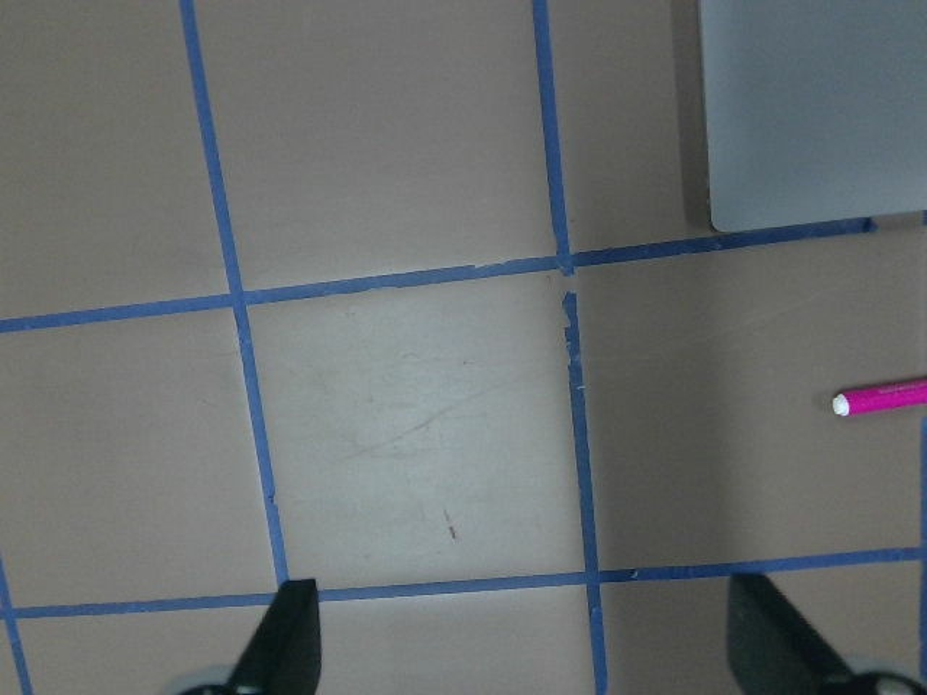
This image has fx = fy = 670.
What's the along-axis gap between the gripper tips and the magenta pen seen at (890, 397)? The along-axis distance from the fingertips to the magenta pen seen at (890, 397) works out to 300 millimetres.
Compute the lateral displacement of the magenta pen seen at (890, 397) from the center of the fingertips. Taken left-right from the claw, the magenta pen seen at (890, 397) is located 273 millimetres to the right.
